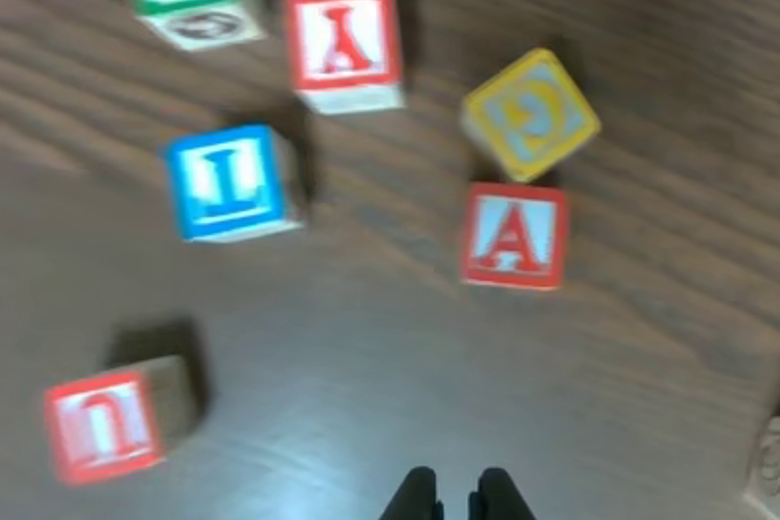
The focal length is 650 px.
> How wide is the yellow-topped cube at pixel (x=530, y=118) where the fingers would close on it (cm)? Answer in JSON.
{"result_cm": 3.2}
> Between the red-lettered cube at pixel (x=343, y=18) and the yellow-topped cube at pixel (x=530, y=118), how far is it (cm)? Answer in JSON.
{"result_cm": 6.3}
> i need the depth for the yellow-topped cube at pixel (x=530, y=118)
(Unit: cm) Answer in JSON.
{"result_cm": 19.2}
